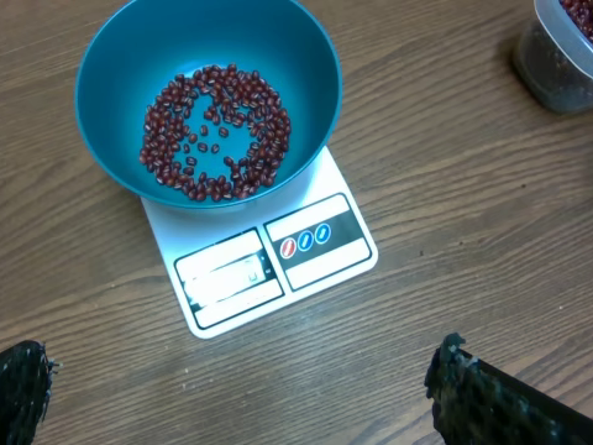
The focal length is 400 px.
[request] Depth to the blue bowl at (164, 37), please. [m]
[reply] 0.297 m
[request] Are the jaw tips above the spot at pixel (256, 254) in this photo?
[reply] No
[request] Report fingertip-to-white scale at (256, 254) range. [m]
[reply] 0.207 m
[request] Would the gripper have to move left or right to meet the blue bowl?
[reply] Left
